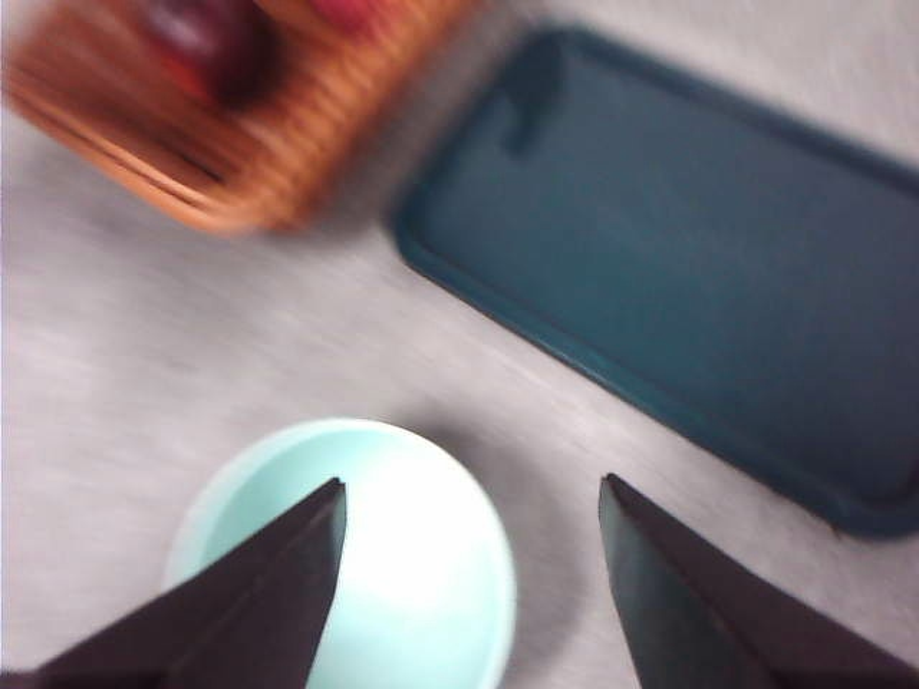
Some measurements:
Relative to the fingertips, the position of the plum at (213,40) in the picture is higher.
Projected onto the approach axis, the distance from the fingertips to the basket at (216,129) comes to 27.7 centimeters.
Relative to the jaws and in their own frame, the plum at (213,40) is 12.6 centimeters to the left, 9.5 centimeters up and 24.6 centimeters forward.
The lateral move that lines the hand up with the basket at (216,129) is 14.2 centimeters to the left.
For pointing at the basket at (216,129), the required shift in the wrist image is up.
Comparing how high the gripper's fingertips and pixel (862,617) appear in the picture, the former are higher.
